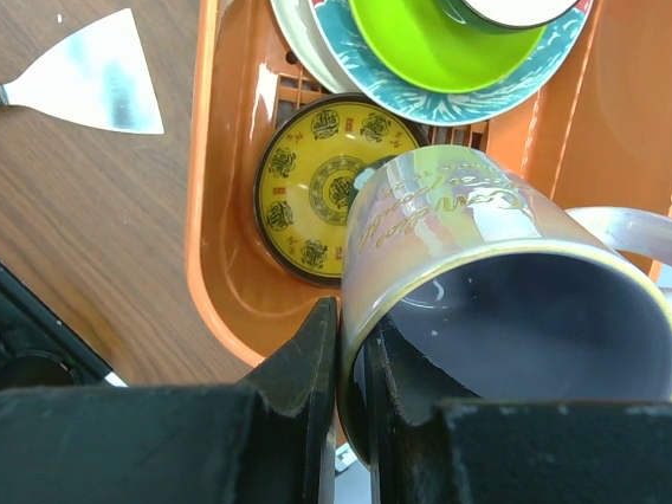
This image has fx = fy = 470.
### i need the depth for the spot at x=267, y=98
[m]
0.353 metres

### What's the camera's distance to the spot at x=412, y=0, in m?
0.304 metres

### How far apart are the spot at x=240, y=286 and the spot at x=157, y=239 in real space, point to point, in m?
0.137 metres

